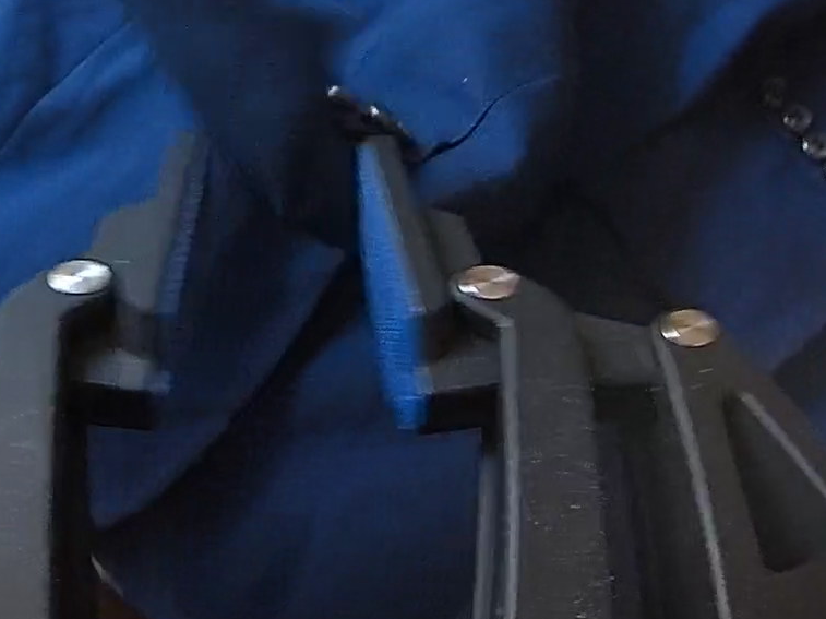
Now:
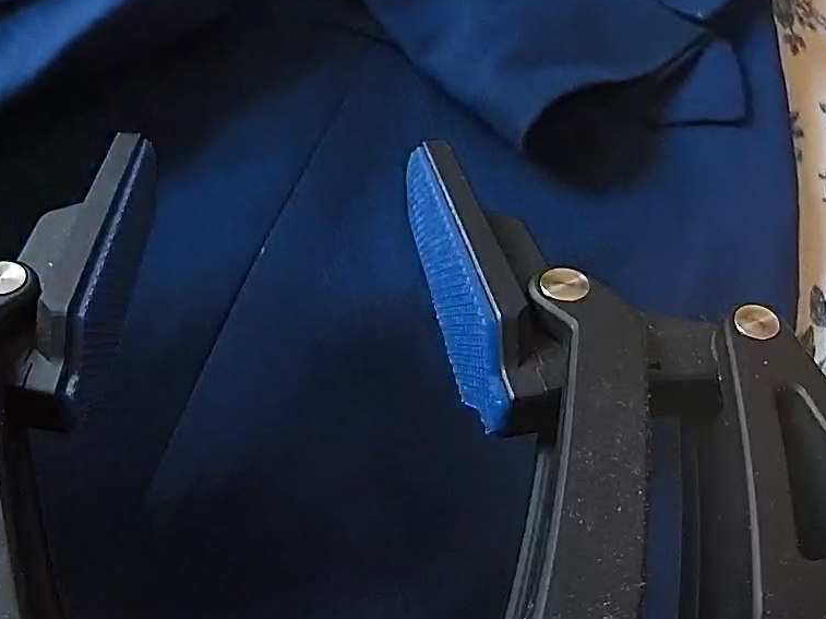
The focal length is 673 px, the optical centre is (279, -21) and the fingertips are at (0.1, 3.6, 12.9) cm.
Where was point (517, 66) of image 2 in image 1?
[755, 319]
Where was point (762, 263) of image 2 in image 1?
out of view
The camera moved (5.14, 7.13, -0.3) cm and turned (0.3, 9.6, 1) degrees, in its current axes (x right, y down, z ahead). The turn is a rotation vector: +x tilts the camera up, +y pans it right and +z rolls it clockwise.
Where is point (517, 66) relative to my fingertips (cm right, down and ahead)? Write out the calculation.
In image 1: (755, 319)
Lens distortion: too large to triangulate
Depth ≈ 15.8 cm
Right of the camera ≈ 5.9 cm
Down from the camera ≈ 2.1 cm
From the fingertips = (right, down, depth) − fingertips = (5.9, 2.1, 15.8) − (0.1, 3.6, 12.9) = (5.8, -1.5, 2.9) cm
Between the fingers? no
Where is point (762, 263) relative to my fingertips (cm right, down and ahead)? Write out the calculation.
In image 1: out of view, so can't triangulate
Depth ≈ 11.5 cm
Right of the camera ≈ 11.1 cm
Down from the camera ≈ 6.6 cm
From the fingertips = (right, down, depth) − fingertips = (11.1, 6.6, 11.5) − (0.1, 3.6, 12.9) = (11.0, 3.0, -1.4) cm
Between the fingers? no
